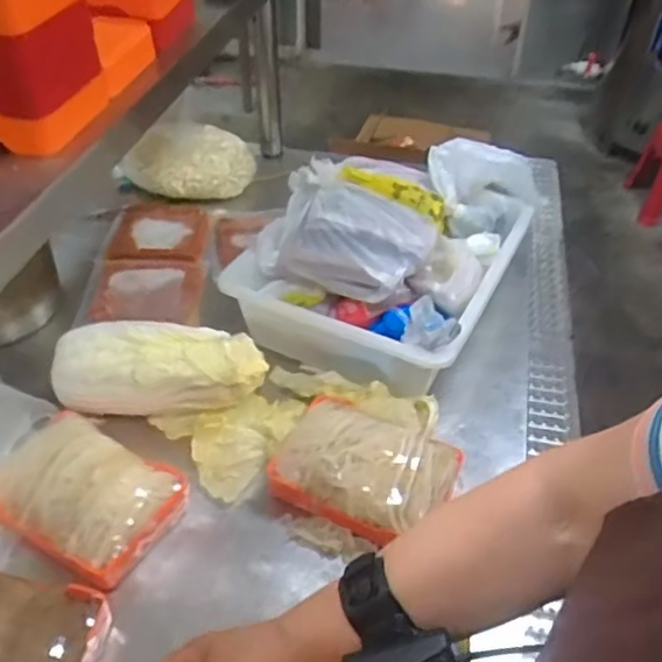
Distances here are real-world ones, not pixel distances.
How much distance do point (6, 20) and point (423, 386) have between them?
0.49 meters

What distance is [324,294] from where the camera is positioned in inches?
31.08

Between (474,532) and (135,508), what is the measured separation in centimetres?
32.6

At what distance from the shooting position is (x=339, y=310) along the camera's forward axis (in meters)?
0.79

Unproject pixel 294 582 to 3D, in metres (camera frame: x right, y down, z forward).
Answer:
(-0.033, 0.225, 0.608)

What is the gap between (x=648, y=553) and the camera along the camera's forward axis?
285mm

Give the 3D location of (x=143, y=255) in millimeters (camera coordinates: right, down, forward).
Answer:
(-263, -106, 952)

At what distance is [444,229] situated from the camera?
0.82 meters

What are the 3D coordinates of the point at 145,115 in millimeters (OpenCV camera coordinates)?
(-281, -325, 1025)

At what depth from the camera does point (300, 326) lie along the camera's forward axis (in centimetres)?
73.2

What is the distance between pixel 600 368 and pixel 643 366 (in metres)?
0.12

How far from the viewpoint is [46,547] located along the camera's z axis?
0.61 m

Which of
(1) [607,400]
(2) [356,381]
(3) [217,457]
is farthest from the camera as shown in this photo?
(1) [607,400]

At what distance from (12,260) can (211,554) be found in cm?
43.0

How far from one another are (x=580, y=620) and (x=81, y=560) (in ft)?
1.46

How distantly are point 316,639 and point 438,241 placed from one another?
0.46 m

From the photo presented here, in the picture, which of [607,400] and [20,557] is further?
[607,400]

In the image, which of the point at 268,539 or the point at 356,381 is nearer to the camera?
the point at 268,539

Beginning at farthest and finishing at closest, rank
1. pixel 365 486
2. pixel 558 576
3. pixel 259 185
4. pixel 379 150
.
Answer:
pixel 379 150 → pixel 259 185 → pixel 365 486 → pixel 558 576

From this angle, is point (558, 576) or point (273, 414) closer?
point (558, 576)

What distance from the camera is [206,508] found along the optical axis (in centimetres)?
66.2

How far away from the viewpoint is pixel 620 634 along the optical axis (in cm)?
26.5

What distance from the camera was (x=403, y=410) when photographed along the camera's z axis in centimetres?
71.1
